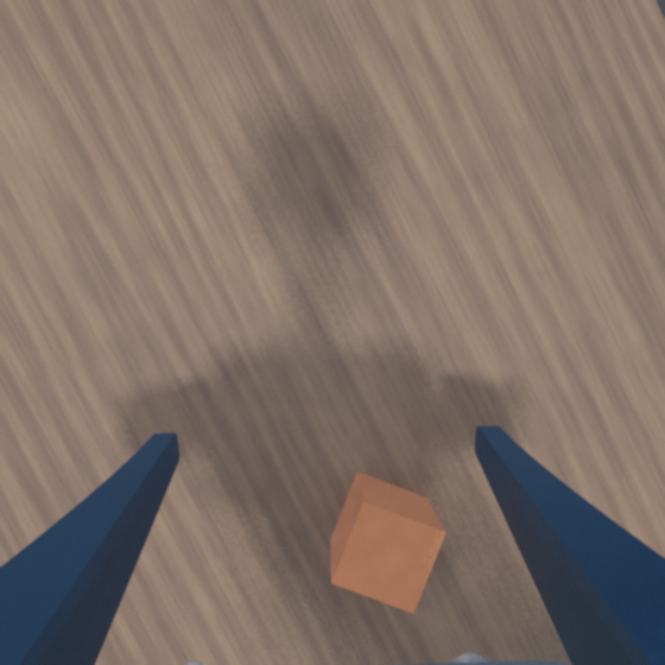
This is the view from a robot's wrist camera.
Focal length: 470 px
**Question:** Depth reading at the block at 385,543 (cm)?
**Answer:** ~16.7 cm

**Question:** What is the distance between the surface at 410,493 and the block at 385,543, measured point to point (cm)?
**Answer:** ~3.3 cm

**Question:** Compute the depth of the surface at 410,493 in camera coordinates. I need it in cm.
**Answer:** ~19.7 cm

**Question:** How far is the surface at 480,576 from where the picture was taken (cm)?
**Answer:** ~20.1 cm

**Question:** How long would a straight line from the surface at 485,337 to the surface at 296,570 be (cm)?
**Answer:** ~12.7 cm

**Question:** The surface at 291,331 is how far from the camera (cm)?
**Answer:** ~19.6 cm

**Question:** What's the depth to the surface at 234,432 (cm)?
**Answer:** ~19.7 cm

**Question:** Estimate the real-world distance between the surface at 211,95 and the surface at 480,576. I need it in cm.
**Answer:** ~23.1 cm

